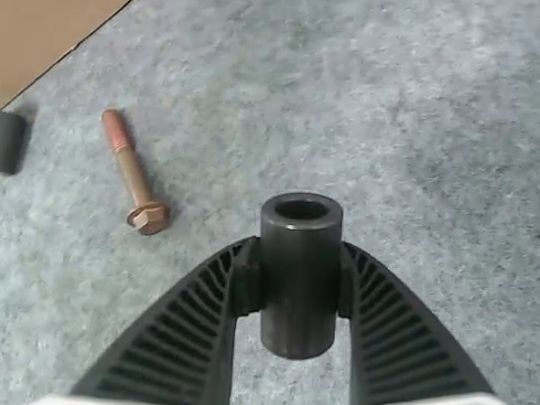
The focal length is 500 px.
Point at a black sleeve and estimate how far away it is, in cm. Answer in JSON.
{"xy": [299, 278], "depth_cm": 10.4}
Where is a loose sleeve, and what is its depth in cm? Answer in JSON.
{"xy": [1, 141], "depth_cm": 27.2}
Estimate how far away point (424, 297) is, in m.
0.207
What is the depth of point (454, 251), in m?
0.208
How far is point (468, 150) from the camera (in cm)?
21.6
